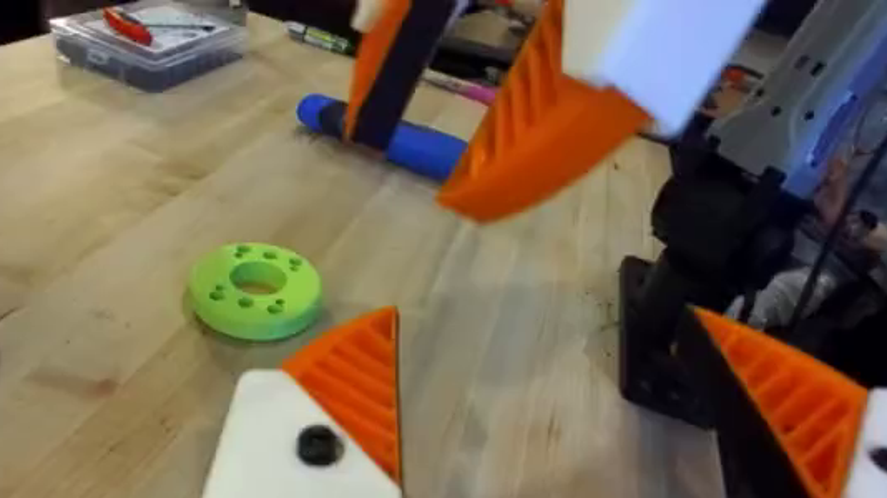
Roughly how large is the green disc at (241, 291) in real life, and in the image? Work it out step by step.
Actual span ≈ 8.5 cm
Opposite edges: (190, 291), (319, 291)
Apparent span = 319 − 190 = 129 px
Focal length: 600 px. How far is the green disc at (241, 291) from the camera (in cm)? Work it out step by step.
Depth = focal length × actual span / apparent span = 600 × 8.5 / 129 = 39.5 cm
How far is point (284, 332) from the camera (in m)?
0.395
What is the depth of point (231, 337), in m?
0.392
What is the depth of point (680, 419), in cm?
42.6
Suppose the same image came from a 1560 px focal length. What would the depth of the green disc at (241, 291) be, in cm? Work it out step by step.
Depth = focal length × actual span / apparent span = 1560 × 8.5 / 129 = 102.8 cm
